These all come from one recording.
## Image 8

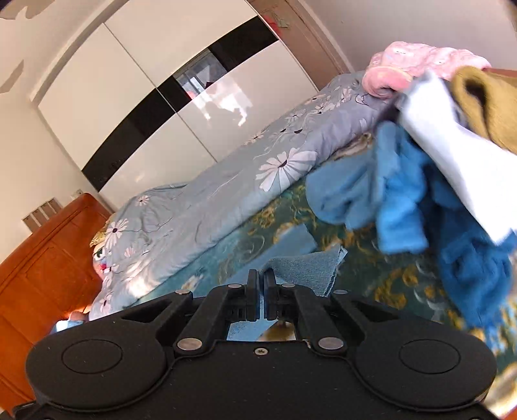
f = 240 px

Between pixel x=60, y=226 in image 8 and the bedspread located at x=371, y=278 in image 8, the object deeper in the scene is pixel x=60, y=226 in image 8.
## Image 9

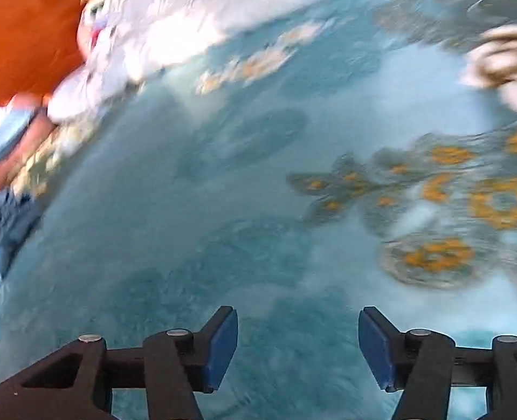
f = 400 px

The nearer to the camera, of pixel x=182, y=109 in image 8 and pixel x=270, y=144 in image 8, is pixel x=270, y=144 in image 8.
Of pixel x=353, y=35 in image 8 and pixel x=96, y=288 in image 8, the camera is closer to pixel x=96, y=288 in image 8.
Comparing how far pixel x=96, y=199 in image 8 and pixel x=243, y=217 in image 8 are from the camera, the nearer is pixel x=243, y=217 in image 8.
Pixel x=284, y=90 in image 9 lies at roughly 42 centimeters from the camera.
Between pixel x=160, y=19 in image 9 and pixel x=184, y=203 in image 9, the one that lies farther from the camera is pixel x=160, y=19 in image 9.
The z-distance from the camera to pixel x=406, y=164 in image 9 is 24 centimeters.
